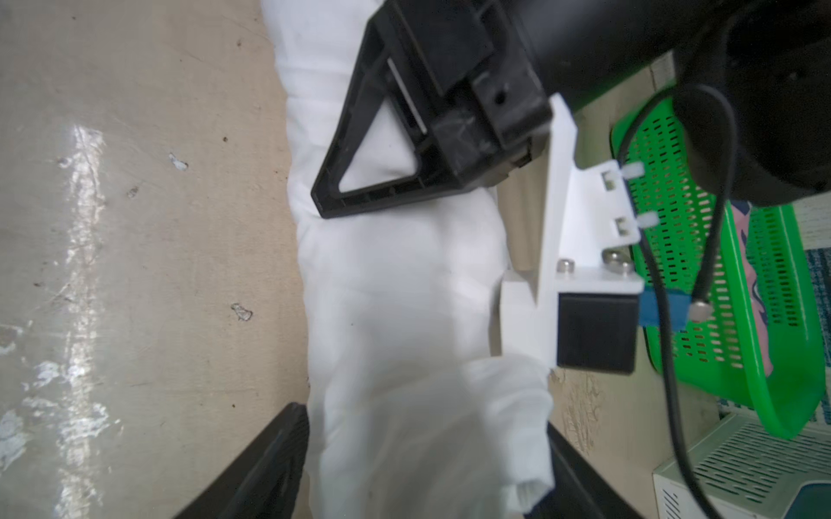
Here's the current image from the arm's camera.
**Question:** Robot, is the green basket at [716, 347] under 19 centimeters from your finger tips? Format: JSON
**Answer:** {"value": false}

